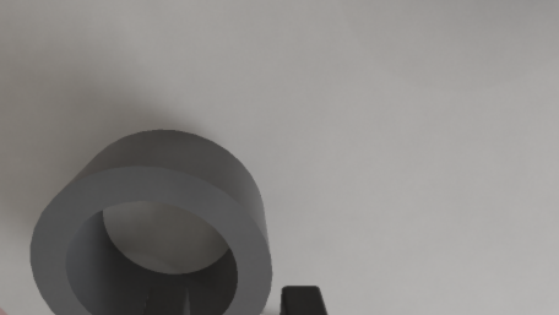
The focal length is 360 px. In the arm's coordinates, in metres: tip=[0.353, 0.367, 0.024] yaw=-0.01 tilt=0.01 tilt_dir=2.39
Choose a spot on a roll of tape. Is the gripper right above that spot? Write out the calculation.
Roll of tape: at (120, 284)
Going straight down, the gripper lands at: (235, 236)
Error right in the image ~ -0.062 m
Error up in the image ~ -0.050 m
Image right, in the arm's axes = (cos(yaw), sin(yaw)) = (cos(-0.01), sin(-0.01)) = (1.000, -0.010)
Image up, in the arm's axes = (-sin(yaw), cos(yaw)) = (0.010, 1.000)
Move = error right * image right + error up * image up = -0.062 * (1.000, -0.010) + (-0.050) * (0.010, 1.000) = (-0.062, -0.049) m
Goal = tip + move = (0.353, 0.367) + (-0.062, -0.049) = (0.291, 0.318) m
Distance to move = sqrt((-0.062)**2 + (-0.049)**2) = 0.079 m
Lined up (within 0.02 m)? 0.079 >= 0.02, so no
